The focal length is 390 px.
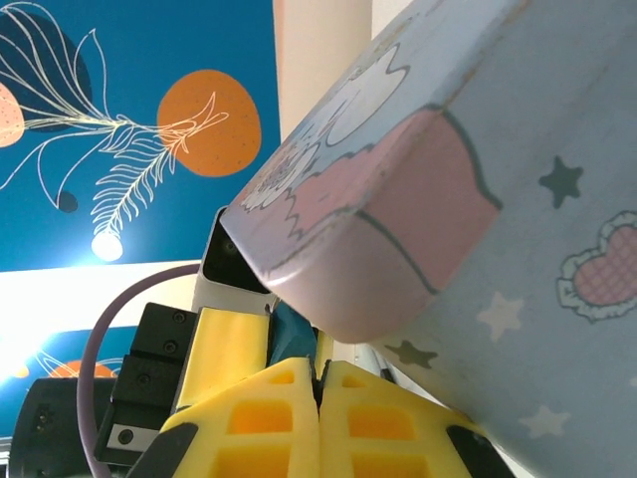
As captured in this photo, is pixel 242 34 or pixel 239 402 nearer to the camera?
pixel 239 402

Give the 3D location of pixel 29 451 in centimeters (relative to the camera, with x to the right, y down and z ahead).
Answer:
(-14.5, 10.8, 19.6)

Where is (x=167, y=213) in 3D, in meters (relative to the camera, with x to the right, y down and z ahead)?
(-0.248, -0.042, 0.651)

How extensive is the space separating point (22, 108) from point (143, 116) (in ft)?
0.572

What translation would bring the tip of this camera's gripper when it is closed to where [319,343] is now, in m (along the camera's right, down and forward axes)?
(0.000, -0.001, 0.030)

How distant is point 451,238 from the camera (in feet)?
0.159

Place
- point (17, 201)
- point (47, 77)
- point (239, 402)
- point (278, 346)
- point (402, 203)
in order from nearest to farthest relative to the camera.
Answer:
point (402, 203), point (239, 402), point (278, 346), point (47, 77), point (17, 201)

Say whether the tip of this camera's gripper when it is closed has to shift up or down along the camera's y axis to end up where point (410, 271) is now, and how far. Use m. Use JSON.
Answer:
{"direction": "up", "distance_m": 0.030}

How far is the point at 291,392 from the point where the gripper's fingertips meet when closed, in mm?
22

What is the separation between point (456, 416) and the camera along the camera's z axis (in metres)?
0.066

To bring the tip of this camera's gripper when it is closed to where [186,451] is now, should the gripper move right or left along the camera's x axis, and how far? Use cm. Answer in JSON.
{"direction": "left", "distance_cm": 2.0}

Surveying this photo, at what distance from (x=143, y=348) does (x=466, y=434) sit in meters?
0.154

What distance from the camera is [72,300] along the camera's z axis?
689 mm

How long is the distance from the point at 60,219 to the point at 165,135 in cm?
22.9

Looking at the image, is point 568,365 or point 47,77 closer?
point 568,365

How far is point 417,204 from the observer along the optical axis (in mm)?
50

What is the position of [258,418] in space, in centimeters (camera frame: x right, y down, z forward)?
(-1.1, 3.4, 7.3)

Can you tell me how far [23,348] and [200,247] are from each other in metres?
0.387

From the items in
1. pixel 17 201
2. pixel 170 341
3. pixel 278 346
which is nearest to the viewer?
pixel 278 346

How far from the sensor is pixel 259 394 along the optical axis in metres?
0.073

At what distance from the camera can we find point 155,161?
620mm

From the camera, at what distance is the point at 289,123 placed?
2.026ft

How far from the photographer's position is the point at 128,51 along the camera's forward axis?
22.15 inches

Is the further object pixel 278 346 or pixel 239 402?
pixel 278 346

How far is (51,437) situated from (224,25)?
54.8cm

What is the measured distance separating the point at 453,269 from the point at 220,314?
99 millimetres

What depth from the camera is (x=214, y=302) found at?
0.204 m
